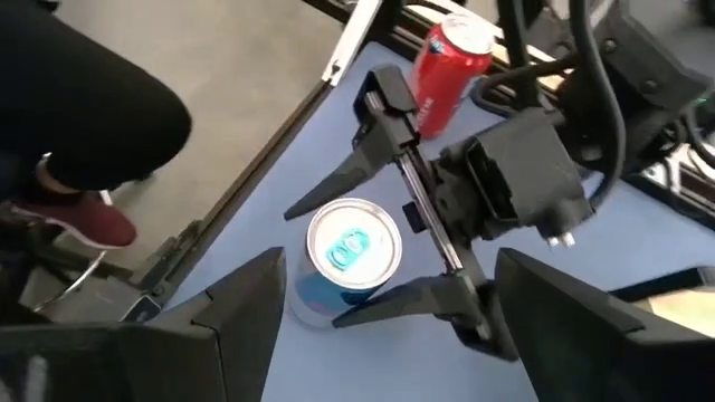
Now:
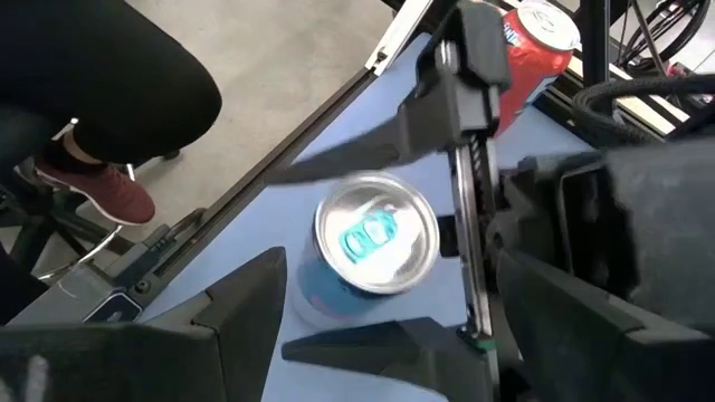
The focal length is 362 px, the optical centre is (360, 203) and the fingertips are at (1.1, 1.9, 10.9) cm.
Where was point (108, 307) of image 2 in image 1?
[138, 308]
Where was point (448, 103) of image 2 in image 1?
[385, 130]
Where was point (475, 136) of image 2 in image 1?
[408, 146]
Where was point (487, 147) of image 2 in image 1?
[418, 151]
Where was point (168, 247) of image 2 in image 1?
[175, 255]
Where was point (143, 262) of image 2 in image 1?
[158, 269]
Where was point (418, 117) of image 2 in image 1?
[369, 146]
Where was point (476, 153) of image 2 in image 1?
[413, 156]
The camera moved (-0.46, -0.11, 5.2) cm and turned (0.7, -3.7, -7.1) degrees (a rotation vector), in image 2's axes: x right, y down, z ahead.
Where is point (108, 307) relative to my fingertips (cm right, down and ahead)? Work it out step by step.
Same point in image 1: (138, 308)
Lens distortion: small
Without the rotation = (138, 308) rotated by (-0.7, 3.7, 7.1) degrees = (157, 283)
Disparity in x = 157 - 108 = 49 px
Pixels from centre = 157 - 360 = -203 px
Depth = (focal length * move right - pixels from centre * move ahead) / disparity = (362 * (-0.46) - (-203) * 5.2) / 49 = (-166.52 - (-1055.6)) / 49 = 889.08 / 49 = 18.1 cm
Right of the camera = (x - centre x) * depth / focal length = (108 - 360) * 18.1 / 362 = -12.6 cm
Down from the camera = (y - centre y) * depth / focal length = (307 - 203) * 18.1 / 362 = 5.2 cm
From the fingertips = (right, down, depth) - fingertips = (-12.6, 5.2, 18.1) - (1.1, 1.9, 10.9) = (-13.7, 3.3, 7.2) cm
Between the fingers? no
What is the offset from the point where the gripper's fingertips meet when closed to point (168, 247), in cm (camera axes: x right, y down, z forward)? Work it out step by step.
Same point in image 1: (175, 255)
Lens distortion: small
Without the rotation = (175, 255) rotated by (-0.7, 3.7, 7.1) degrees = (198, 237)
Disparity in x = 198 - 168 = 30 px
Pixels from centre = 198 - 360 = -162 px
Depth = (focal length * move right - pixels from centre * move ahead) / disparity = (362 * (-0.46) - (-162) * 5.2) / 30 = (-166.52 - (-842.4)) / 30 = 675.88 / 30 = 22.5 cm
Right of the camera: about -12.1 cm
Down from the camera: about 2.8 cm
From the fingertips = (right, down, depth) - fingertips = (-12.1, 2.8, 22.5) - (1.1, 1.9, 10.9) = (-13.2, 0.9, 11.6) cm
Between the fingers? no
